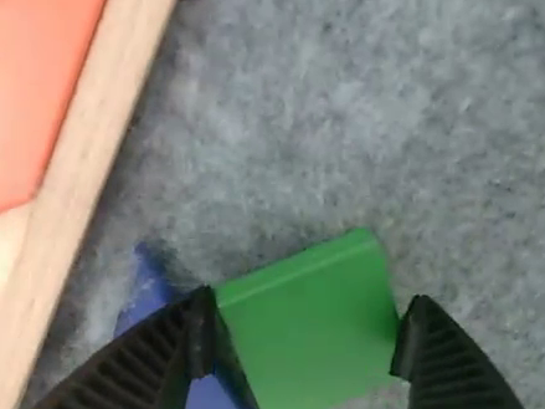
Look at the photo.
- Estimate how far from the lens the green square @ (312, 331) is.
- About 11.5 cm from the camera.
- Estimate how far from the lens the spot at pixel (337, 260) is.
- About 11.0 cm from the camera.
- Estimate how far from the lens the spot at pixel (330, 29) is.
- About 11.0 cm from the camera.
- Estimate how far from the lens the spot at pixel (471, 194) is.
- About 12.4 cm from the camera.
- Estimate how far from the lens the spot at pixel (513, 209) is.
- About 12.6 cm from the camera.
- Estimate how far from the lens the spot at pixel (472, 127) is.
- About 11.9 cm from the camera.
